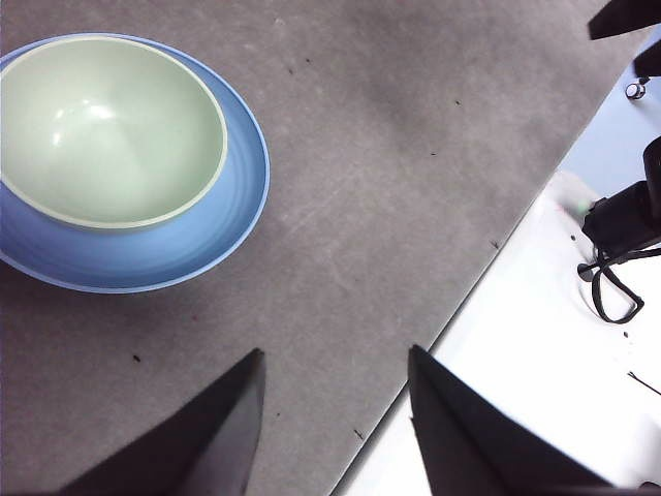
Input: With the camera held level facing south, which way from centre lies the bowl at 116,131, east or west?
Output: East.
Input: Panning which way, left or right, would carry the blue plate at 65,255 out of view before it ever reaches the centre?
Output: Right.
Input: Which border of the image, right or left, is farther from the blue plate at 65,255?
Output: Right.
